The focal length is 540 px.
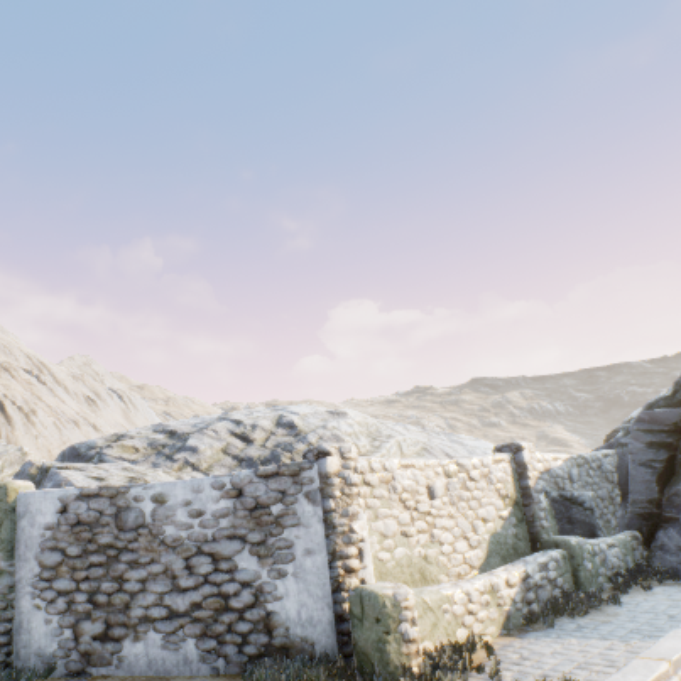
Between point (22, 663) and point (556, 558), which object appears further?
point (556, 558)

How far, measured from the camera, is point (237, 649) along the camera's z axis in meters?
7.73

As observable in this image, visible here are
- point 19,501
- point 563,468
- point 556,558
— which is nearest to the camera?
point 19,501

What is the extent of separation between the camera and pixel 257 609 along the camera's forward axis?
7.85 metres

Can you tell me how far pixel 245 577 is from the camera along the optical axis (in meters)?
7.99

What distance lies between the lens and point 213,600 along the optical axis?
26.1ft

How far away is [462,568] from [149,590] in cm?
560

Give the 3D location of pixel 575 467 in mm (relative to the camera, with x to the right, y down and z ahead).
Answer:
(5968, 3392, 14885)

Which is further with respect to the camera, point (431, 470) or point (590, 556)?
point (590, 556)

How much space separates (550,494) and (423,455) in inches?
297

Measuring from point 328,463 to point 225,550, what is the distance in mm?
2125

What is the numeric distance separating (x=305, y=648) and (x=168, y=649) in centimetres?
217

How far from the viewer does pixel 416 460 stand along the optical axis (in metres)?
10.1

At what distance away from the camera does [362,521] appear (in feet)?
27.0

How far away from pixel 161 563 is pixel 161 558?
8 cm

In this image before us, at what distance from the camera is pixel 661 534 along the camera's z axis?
13.8 meters

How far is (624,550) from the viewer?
527 inches

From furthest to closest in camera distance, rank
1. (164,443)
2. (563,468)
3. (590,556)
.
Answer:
(164,443), (563,468), (590,556)

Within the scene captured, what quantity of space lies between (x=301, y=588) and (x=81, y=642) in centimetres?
379

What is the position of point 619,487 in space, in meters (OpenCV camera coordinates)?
(7.80, 4.31, 16.48)

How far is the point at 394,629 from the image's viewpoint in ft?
22.9

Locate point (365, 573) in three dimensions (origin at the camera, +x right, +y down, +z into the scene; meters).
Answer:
(0.33, 3.51, 7.99)
